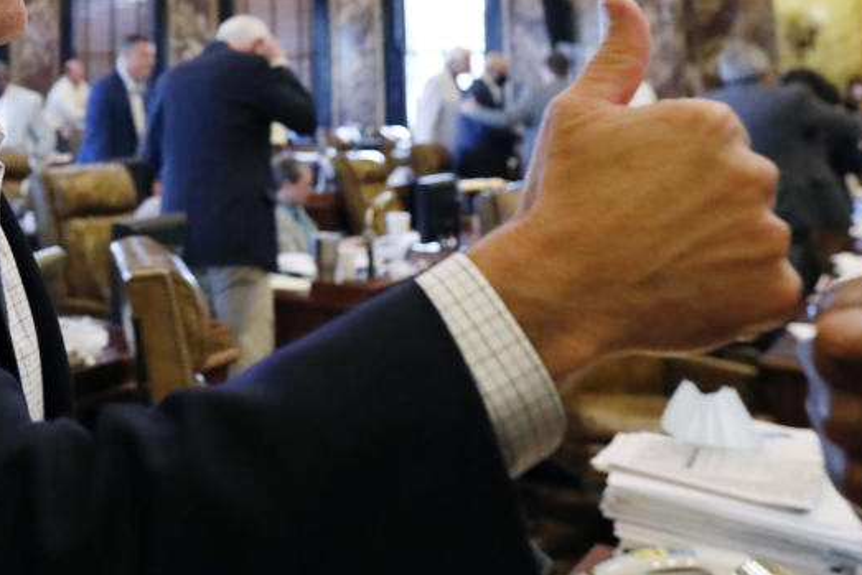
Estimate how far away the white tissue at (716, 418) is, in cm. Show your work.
Edges: (660, 421), (758, 438)
Actual size ≈ 16.0 cm
Apparent size = √((758 − 660)² + (438 − 421)²) = 99 px
Focal length ≈ 950 px
Depth = focal length × actual size ÷ apparent size = 950 × 16.0 ÷ 99 = 153.5 cm
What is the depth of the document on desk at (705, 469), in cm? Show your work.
Edges: (606, 446), (829, 486)
Actual size ≈ 34.3 cm
Apparent size = √((829 − 606)² + (486 − 446)²) = 227 px
Depth = focal length × actual size ÷ apparent size = 950 × 34.3 ÷ 227 = 143.5 cm
